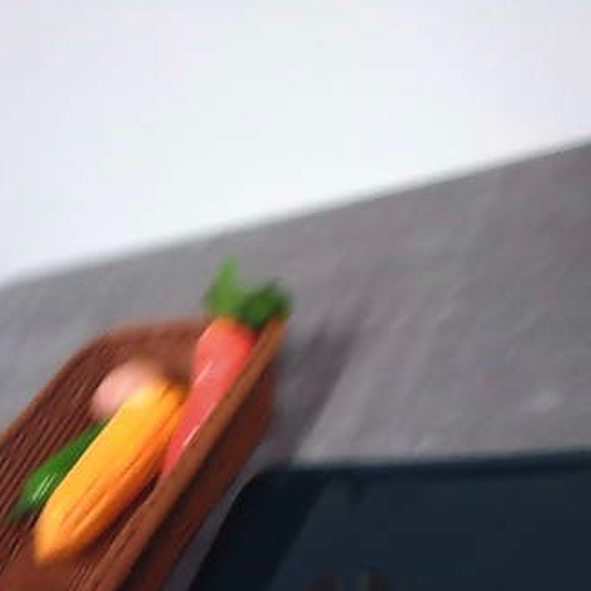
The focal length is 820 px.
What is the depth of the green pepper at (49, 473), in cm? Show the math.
Physical size ≈ 8.4 cm
Endpoints: (11, 521), (84, 430)
Size in pixels = sqrt((84 - 11)^2 + (521 - 430)^2) = 117 px
Distance from the camera = focal length * physical size / size in pixels = 820 * 8.4 / 117 = 58.9 cm
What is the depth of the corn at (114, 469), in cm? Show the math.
Physical size ≈ 14.0 cm
Endpoints: (40, 563), (179, 388)
Size in pixels = sqrt((179 - 40)^2 + (563 - 388)^2) = 223 px
Distance from the camera = focal length * physical size / size in pixels = 820 * 14.0 / 223 = 51.5 cm
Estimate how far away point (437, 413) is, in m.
0.503
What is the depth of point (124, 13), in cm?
75.6
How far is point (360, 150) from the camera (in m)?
0.781
